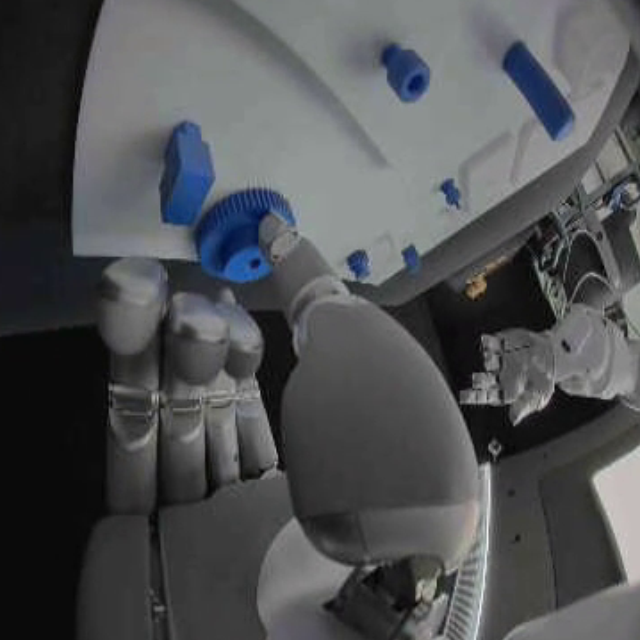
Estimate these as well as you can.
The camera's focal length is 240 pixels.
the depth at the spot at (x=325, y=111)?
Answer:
The camera depth at the spot at (x=325, y=111) is 0.092 metres.
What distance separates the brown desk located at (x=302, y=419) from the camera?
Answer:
This photo doesn't show any brown desk.
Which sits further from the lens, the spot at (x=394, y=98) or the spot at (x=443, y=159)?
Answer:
Checking the spot at (x=443, y=159) against the spot at (x=394, y=98), the farther from the camera turns out to be the spot at (x=443, y=159).
